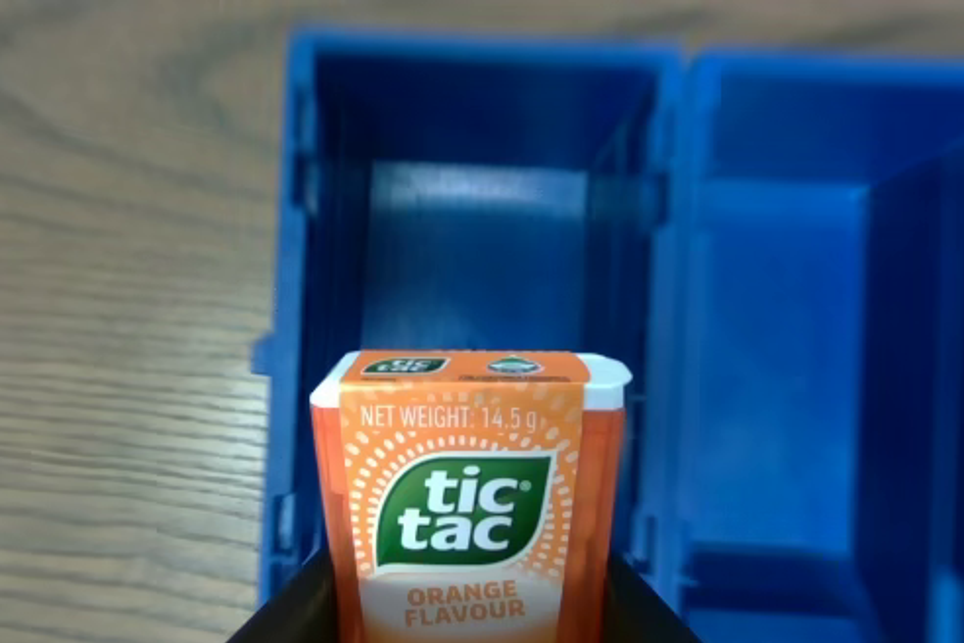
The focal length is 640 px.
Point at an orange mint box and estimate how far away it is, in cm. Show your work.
Pixel: (475, 520)
Edges: (328, 528), (608, 528)
Size in the image = 608 − 328 = 280 px
Physical size ≈ 3.4 cm
Depth = focal length × physical size / size in the image = 640 × 3.4 / 280 = 7.8 cm
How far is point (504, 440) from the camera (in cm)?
7.4
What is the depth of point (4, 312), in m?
0.24
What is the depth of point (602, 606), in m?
0.08
